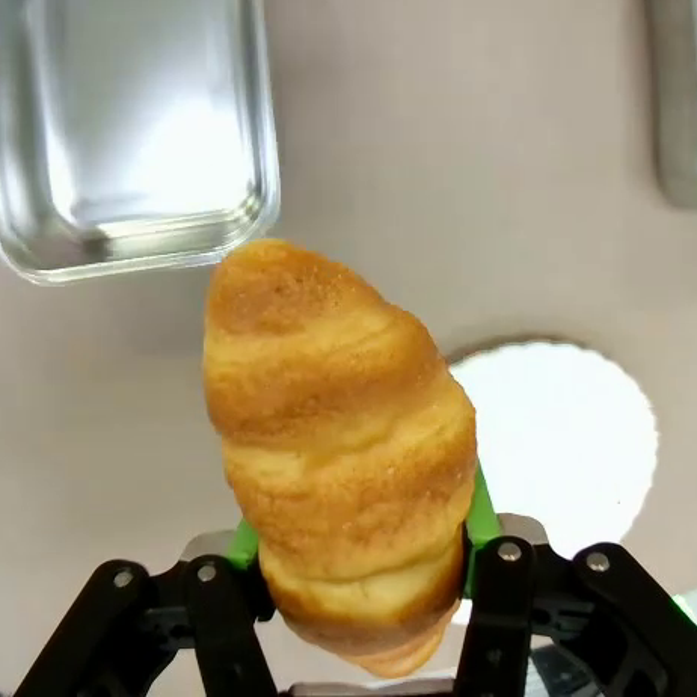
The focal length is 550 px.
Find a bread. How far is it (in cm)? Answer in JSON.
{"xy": [341, 417], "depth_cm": 9.6}
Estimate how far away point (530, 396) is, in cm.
30.7
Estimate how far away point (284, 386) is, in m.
0.094
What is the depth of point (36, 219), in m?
0.235
